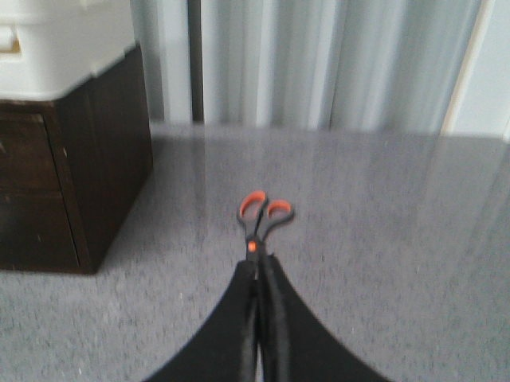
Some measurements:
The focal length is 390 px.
<question>Checking: how far is the drawer located at (27, 167) from my camera right now?
[a] 108.8 cm
[b] 62.4 cm
[c] 35.8 cm
[d] 20.5 cm</question>
<answer>c</answer>
<question>Compared with the jaws, is the drawer located at (27, 167) on the left or the right?
[a] right
[b] left</question>
<answer>b</answer>
